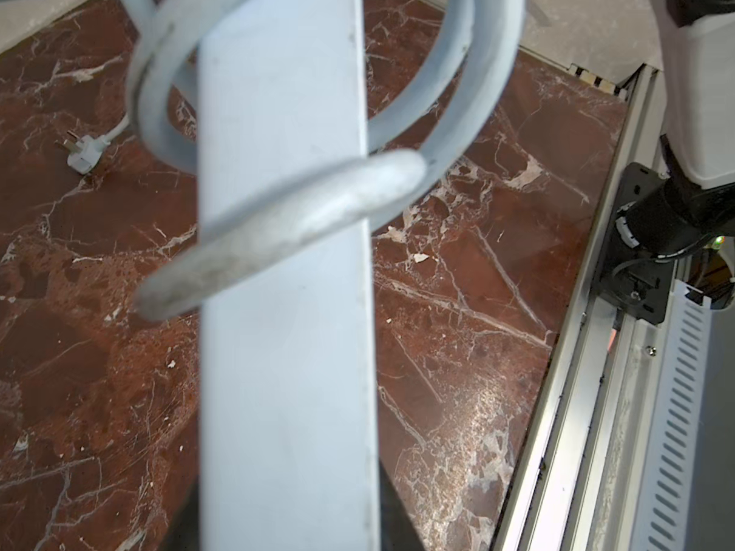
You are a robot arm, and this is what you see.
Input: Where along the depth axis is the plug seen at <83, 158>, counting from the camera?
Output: 38.8 centimetres or so.
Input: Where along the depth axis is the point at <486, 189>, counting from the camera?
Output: 51.3 centimetres or so.
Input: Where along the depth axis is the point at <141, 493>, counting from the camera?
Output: 30.1 centimetres or so.
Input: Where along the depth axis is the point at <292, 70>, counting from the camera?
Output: 6.0 centimetres or so.
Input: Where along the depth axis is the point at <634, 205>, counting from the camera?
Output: 50.9 centimetres or so.
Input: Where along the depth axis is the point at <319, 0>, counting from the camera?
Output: 6.0 centimetres or so.
